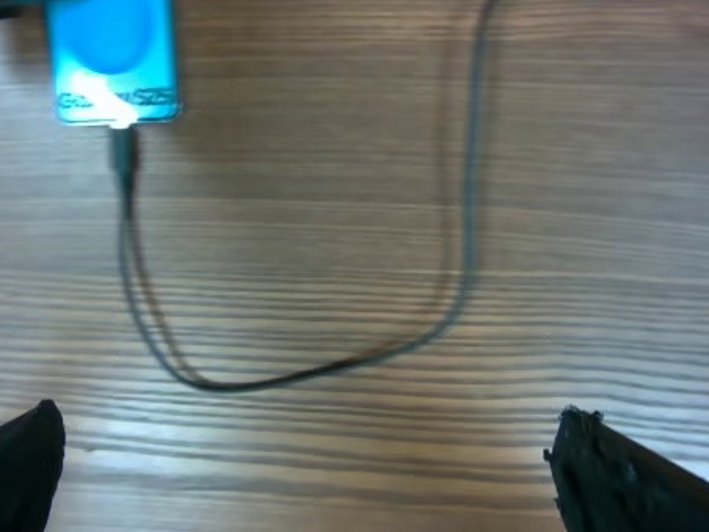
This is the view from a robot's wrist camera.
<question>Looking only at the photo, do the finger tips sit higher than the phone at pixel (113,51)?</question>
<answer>No.</answer>
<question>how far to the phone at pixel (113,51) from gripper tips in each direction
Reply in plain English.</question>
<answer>Go 10 centimetres to the left, 5 centimetres up and 21 centimetres forward.</answer>
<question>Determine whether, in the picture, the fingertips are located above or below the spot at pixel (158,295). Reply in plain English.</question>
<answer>The fingertips appear below the spot at pixel (158,295) in the picture.</answer>
